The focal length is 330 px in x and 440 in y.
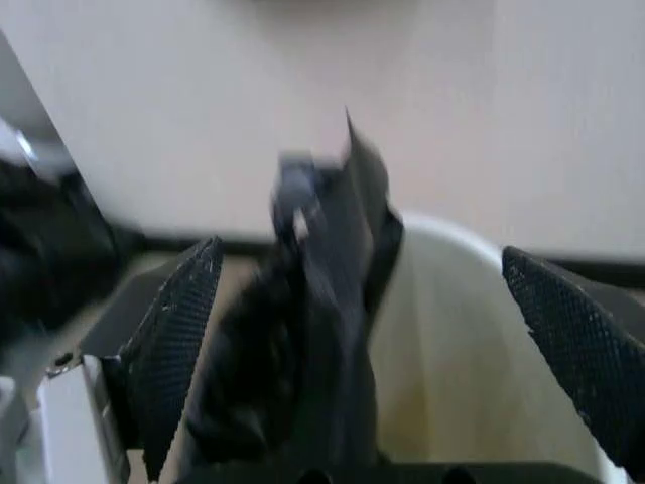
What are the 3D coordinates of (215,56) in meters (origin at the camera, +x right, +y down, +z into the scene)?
(-0.156, -0.210, 0.492)

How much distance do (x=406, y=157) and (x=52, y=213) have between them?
0.677 metres

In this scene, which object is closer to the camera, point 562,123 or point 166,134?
point 562,123

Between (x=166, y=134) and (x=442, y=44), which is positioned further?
(x=166, y=134)

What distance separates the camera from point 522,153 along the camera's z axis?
17.95 inches

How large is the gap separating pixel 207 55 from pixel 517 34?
16.45 inches

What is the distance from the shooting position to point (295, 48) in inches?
18.00

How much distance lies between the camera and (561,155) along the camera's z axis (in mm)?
444

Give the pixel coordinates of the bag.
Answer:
[312, 333]

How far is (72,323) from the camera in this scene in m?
0.655

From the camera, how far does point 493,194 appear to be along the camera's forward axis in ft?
1.643

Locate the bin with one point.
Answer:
(443, 343)

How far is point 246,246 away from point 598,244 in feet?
2.002

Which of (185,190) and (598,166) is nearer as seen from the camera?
(598,166)

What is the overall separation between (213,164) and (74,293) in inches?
14.04

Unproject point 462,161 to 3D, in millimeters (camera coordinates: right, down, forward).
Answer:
(212, -91, 485)

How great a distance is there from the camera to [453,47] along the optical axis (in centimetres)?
40.8

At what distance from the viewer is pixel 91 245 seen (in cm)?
66.4

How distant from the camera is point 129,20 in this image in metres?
0.492
